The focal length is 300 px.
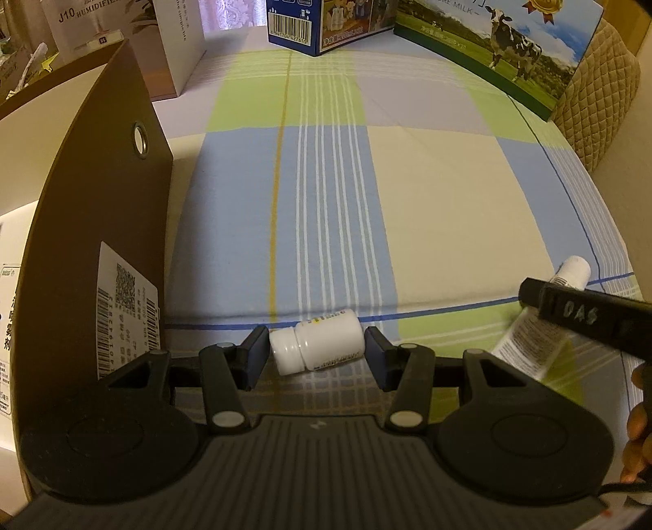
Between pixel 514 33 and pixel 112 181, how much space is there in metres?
0.42

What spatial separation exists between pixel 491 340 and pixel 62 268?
219 mm

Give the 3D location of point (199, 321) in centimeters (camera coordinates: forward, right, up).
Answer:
(16.4, -7.0, -3.5)

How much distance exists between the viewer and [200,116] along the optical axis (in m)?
0.24

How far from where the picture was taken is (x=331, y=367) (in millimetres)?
158

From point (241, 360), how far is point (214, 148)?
0.600 feet

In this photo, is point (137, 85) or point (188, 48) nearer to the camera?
point (137, 85)

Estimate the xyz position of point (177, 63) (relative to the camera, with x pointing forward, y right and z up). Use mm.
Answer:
(241, -147, 203)

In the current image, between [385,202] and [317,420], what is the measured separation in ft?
0.56

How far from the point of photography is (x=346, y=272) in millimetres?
183

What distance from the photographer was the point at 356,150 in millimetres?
229

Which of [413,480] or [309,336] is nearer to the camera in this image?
[413,480]

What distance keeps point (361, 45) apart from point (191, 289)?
1.184 feet

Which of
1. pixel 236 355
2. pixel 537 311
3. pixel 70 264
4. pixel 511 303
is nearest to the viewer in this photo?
pixel 70 264

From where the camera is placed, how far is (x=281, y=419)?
6.2 cm

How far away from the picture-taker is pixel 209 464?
46 millimetres

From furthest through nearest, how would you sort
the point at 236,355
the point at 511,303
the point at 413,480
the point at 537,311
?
the point at 511,303
the point at 537,311
the point at 236,355
the point at 413,480

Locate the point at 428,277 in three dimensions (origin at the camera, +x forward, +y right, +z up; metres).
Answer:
(0.184, 0.067, -0.011)

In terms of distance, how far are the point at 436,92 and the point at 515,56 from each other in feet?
0.45

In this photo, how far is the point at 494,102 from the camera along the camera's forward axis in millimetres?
288

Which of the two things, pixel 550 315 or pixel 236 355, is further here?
pixel 550 315

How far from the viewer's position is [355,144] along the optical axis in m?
0.23

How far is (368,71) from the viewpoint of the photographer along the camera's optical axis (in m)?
0.29
